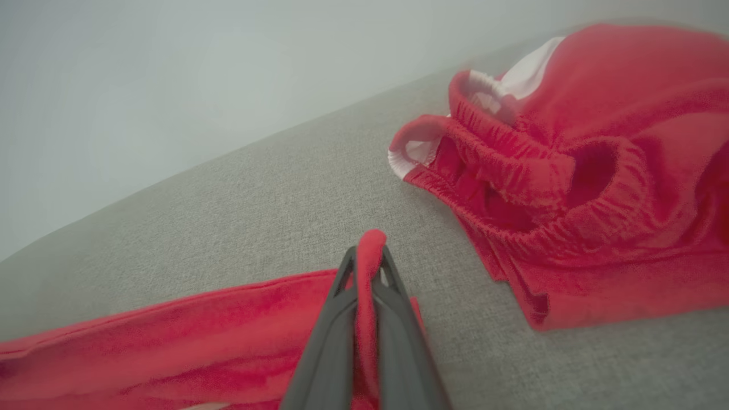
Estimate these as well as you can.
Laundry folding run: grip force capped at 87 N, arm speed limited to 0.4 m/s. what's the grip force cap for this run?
87 N
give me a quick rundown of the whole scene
Red fabric items lie on a grey textured surface, with a plain pale area behind it. The one at right is bunched up with gathered edges and some white parts, and the one at lower left is flatter. Dark grey gripper fingers at the bottom centre have a bit of red fabric between them.
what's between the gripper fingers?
a pinched bit of red fabric
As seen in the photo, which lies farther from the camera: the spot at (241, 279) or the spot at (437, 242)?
The spot at (241, 279)
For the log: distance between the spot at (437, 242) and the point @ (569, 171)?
Approximately 7.2 cm
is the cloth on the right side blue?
No, it's red with some white parts.
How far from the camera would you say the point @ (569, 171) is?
Approximately 9.6 cm
